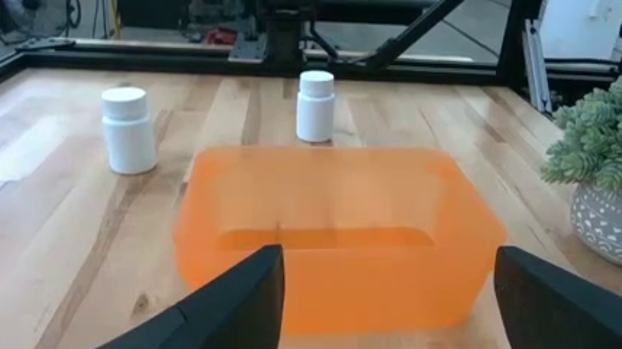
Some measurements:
Could you estimate how far the point at 484,310 is from the camera? Tell me briefly.

Roughly 300 mm from the viewpoint.

Tell me how far into the scene the point at 28,230 sits, measured from the camera. Tell me briefly.

It's roughly 371 mm from the lens.

Can you tell how far the point at 508,36 is from the camera? Tell me briefly.

Roughly 710 mm from the viewpoint.

Of the point at 296,301 and the point at 64,18, which lies nearer to the camera? Tell me briefly.

The point at 296,301 is closest.

closer to camera: the point at 545,212 or the point at 518,277? Tell me briefly.

Looks like the point at 518,277.

